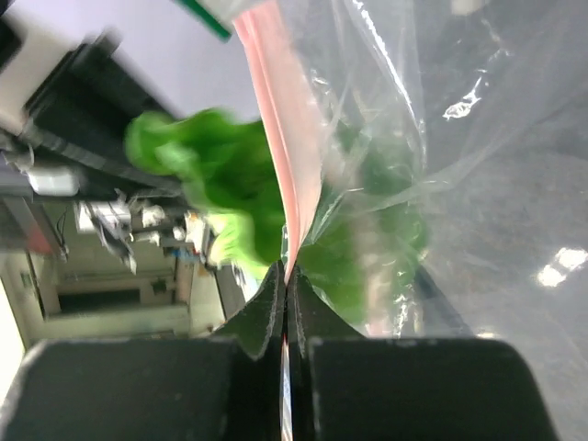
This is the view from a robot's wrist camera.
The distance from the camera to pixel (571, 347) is 27.5 cm.
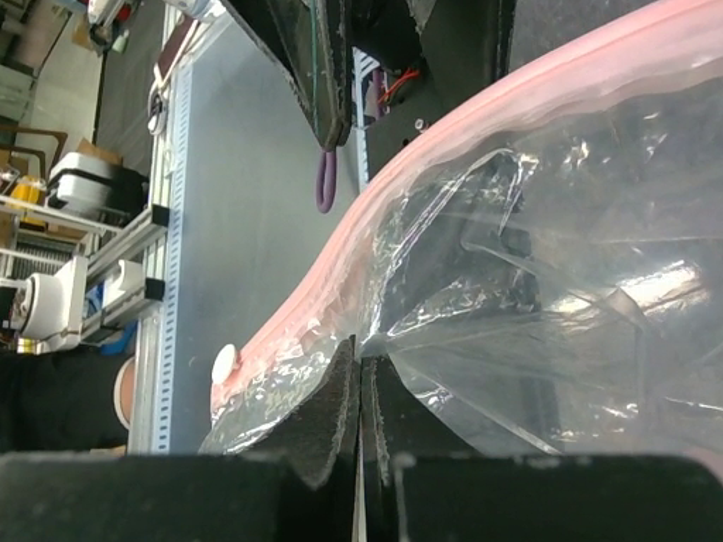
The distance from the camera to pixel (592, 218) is 32.8 cm.
